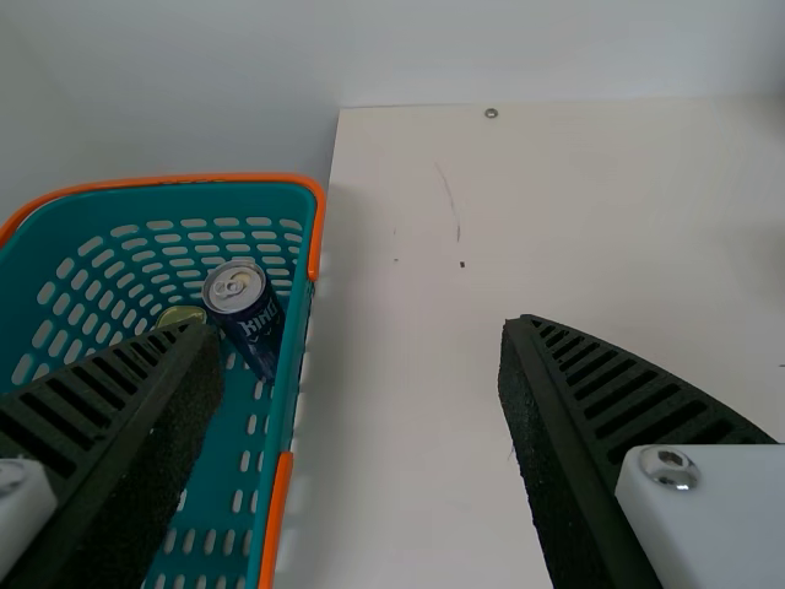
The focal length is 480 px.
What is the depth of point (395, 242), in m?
0.436
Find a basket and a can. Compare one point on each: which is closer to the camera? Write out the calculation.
Basket: pixel (96, 257), depth ~ 46.8 cm
Can: pixel (241, 301), depth ~ 39.6 cm
Comparison: 39.6 < 46.8
Closer: can
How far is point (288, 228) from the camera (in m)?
0.465
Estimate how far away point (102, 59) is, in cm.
50.6
